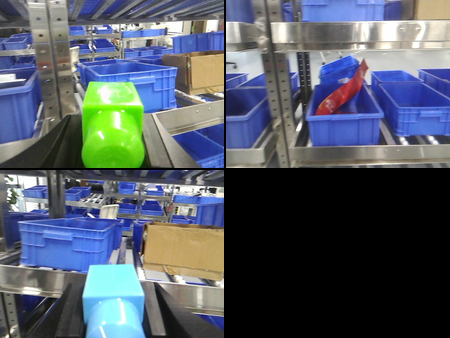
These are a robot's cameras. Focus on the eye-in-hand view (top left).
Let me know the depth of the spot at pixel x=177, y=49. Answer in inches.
55.8 in
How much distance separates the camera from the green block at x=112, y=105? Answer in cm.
8.4 cm
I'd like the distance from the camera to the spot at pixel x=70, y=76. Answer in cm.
57.9 cm
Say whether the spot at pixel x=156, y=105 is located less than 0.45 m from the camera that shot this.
No
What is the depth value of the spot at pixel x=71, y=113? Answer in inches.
23.7 in
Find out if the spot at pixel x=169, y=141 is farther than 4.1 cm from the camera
Yes
